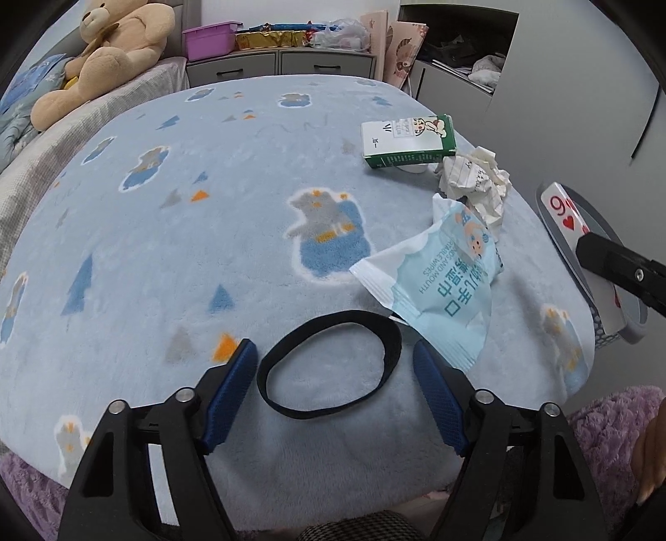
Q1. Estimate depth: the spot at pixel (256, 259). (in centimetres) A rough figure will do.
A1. 15 centimetres

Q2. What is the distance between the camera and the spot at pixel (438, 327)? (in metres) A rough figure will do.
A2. 0.11 metres

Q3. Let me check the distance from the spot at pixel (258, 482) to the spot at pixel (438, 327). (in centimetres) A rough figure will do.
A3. 11 centimetres

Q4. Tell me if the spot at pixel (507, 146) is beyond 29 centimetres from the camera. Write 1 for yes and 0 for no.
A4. 1

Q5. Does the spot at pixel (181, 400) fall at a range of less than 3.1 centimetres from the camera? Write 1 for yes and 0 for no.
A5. 0

